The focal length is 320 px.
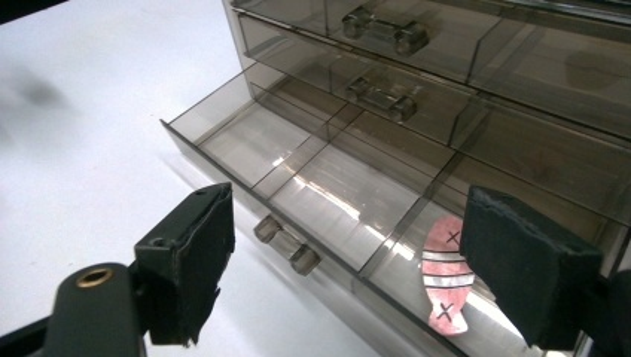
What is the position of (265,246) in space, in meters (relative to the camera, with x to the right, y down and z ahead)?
(-0.026, 0.036, 0.170)

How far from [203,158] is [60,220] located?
10.3cm

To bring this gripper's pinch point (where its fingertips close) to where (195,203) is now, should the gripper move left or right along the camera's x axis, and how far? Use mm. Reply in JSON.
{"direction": "left", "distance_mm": 39}

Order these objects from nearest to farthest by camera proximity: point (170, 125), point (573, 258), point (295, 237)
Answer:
point (573, 258), point (295, 237), point (170, 125)

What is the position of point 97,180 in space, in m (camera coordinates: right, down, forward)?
(-0.146, 0.002, 0.215)

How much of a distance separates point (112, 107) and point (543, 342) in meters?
0.310

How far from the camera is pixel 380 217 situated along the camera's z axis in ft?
0.568

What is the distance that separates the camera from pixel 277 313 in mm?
148

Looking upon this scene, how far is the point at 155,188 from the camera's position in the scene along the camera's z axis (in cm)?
20.6

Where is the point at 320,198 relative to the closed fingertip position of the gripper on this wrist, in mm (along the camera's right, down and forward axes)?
(-6, 5, 73)

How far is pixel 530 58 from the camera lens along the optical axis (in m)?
0.105

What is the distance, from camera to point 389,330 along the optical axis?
0.452 ft

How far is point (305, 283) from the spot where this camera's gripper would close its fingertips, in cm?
6.3

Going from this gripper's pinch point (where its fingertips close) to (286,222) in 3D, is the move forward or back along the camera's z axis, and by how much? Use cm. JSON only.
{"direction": "forward", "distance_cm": 3.2}

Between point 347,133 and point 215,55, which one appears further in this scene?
point 215,55

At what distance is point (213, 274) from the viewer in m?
0.079

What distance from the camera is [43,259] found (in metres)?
0.181

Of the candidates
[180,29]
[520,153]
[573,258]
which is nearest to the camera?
[573,258]

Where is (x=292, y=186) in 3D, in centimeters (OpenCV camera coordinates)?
(-1.3, 0.5, 19.3)

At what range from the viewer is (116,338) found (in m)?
0.046

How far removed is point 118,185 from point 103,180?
1.4 cm

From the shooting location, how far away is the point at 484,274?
0.085m

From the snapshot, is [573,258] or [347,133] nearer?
[573,258]

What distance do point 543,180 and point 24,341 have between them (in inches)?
6.34

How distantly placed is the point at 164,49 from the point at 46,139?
13.5cm

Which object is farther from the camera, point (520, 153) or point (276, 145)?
point (276, 145)
